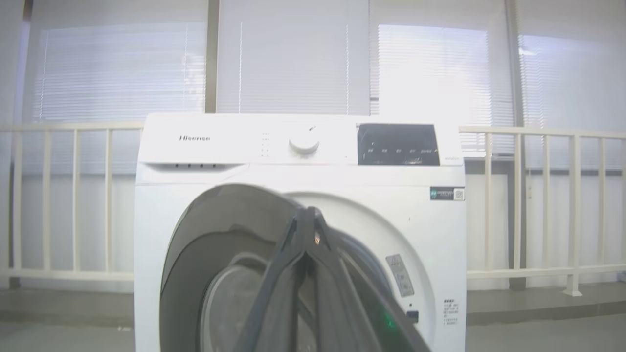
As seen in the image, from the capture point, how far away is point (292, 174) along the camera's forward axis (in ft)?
1.34

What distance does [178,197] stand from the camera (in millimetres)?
389

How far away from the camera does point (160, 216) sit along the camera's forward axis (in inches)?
15.18

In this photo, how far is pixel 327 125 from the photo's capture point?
42.9 cm

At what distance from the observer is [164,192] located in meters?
0.39

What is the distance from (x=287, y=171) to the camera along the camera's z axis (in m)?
0.41
